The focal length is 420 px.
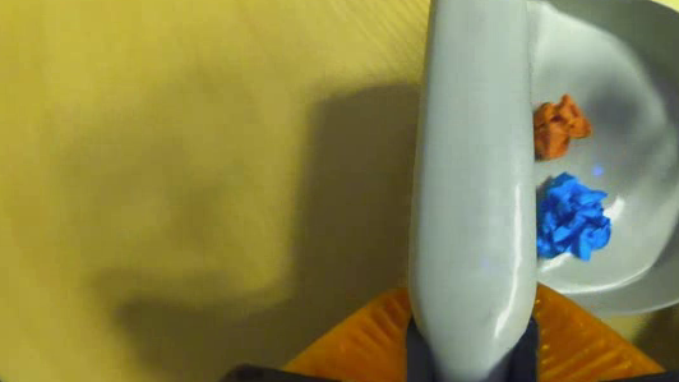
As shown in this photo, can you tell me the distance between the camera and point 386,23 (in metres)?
0.22

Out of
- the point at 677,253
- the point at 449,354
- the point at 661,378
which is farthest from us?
the point at 677,253

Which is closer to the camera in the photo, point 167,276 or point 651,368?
point 651,368

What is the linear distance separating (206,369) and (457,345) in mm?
161

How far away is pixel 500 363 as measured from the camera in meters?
0.10

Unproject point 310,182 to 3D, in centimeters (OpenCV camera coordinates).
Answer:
(-1.5, -0.5, 21.0)

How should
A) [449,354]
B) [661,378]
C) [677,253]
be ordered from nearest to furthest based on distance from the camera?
1. [661,378]
2. [449,354]
3. [677,253]

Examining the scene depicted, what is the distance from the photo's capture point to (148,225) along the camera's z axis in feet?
0.69

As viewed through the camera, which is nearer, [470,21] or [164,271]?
[470,21]

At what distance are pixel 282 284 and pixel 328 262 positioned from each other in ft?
0.09

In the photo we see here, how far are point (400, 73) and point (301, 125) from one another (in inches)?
2.50

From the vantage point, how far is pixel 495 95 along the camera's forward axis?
113 mm

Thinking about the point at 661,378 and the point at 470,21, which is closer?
the point at 661,378

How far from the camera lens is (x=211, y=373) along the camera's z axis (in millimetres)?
201

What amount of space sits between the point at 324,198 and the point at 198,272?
85mm

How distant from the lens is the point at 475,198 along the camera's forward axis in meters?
0.11

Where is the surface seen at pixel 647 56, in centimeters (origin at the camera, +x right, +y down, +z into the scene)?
(17.4, -8.2, 17.2)

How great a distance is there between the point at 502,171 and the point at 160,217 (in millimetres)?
180

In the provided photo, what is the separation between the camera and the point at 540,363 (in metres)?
0.09

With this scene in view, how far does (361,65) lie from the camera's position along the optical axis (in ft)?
0.71

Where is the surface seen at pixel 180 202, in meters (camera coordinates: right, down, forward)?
(-0.087, 0.011, 0.212)

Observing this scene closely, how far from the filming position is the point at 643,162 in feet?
0.61

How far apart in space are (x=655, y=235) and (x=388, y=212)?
15.2cm
